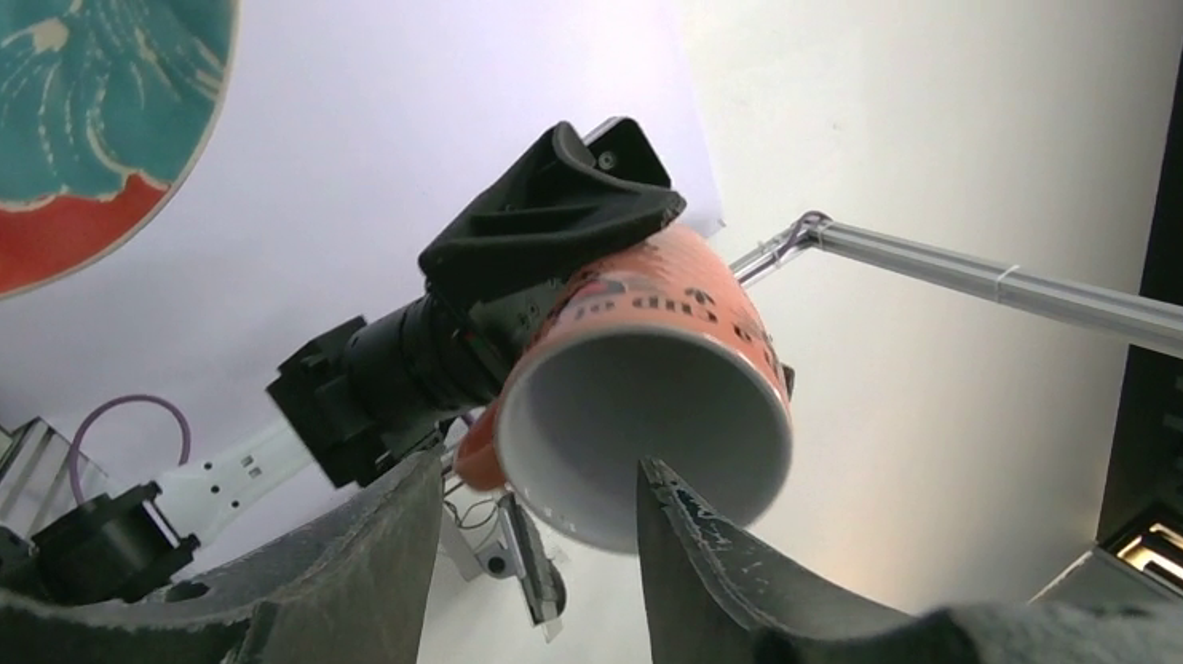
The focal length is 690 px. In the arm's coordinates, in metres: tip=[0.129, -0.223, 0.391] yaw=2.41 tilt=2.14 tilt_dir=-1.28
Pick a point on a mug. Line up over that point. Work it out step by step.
Mug: pixel (645, 379)
Spot straight below the gripper: (538, 468)
Error right in the picture ≈ -0.005 m (measured parallel to the ground, though from here the point appears right of the landing spot)
Error up in the picture ≈ 0.025 m
Picture right, in the arm's axes = (cos(yaw), sin(yaw)) = (cos(2.41), sin(2.41)) = (-0.744, 0.668)
Picture up, in the arm's axes = (-sin(yaw), cos(yaw)) = (-0.668, -0.744)
Move = error right × picture right + error up × picture up = -0.005 × (-0.744, 0.668) + 0.025 × (-0.668, -0.744) = (-0.013, -0.022) m
Goal = tip + move = (0.129, -0.223) + (-0.013, -0.022) = (0.116, -0.245) m
Distance to move = √((-0.013)² + (-0.022)²) = 0.026 m
Lined up before the move (within 0.02 m)? 0.026 ≥ 0.02, so no
